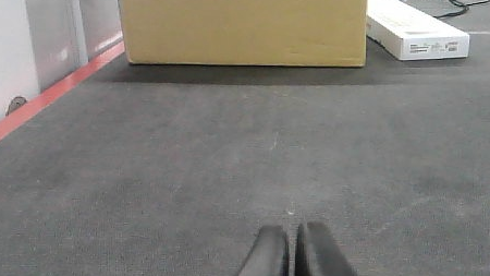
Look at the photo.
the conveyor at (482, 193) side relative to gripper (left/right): Right
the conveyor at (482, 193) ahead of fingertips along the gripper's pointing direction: 14 in
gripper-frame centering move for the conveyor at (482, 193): Right: 7 in / down: 7 in
